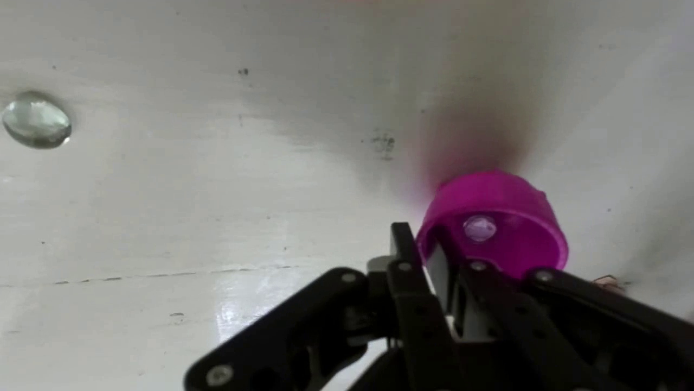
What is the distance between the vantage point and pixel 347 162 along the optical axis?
171 millimetres

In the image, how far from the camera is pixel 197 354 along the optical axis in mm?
232

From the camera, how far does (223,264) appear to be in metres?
0.193

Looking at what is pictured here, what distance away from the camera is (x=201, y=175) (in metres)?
0.162

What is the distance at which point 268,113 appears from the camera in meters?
0.151

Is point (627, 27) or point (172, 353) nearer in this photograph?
point (627, 27)

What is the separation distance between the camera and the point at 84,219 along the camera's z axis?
0.165m

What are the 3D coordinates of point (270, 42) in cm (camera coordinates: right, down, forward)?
(-2.7, -5.3, 13.6)

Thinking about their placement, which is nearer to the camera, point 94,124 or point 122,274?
point 94,124

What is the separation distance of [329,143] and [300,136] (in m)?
0.013

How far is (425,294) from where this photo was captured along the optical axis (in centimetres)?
10.7

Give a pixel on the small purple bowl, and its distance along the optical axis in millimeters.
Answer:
(491, 195), 157 millimeters

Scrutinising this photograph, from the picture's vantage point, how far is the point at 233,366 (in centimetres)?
8.6

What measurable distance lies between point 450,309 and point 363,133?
7.6 cm

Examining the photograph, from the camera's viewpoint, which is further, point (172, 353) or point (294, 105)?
point (172, 353)

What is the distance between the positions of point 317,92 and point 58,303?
0.528 ft

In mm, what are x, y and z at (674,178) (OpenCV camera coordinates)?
(173, -11, 213)

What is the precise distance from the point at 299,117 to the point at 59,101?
81 mm

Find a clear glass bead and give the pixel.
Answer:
(37, 121)
